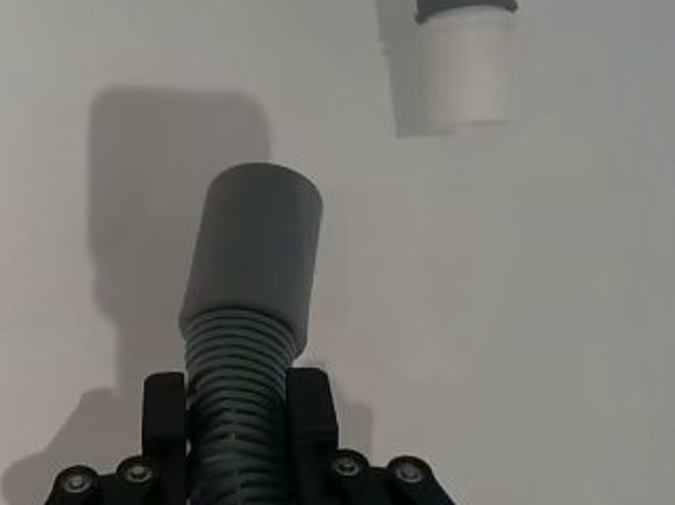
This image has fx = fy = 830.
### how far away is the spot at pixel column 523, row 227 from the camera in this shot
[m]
Roughly 0.259m from the viewpoint.

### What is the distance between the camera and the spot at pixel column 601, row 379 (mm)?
Roughly 263mm from the viewpoint.

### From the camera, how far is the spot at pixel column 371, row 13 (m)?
Around 0.247m.

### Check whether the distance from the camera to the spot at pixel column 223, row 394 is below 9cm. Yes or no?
no

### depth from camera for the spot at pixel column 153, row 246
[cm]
Depth: 20.6cm.

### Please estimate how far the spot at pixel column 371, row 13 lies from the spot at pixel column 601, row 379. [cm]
My estimate is 12.9cm.

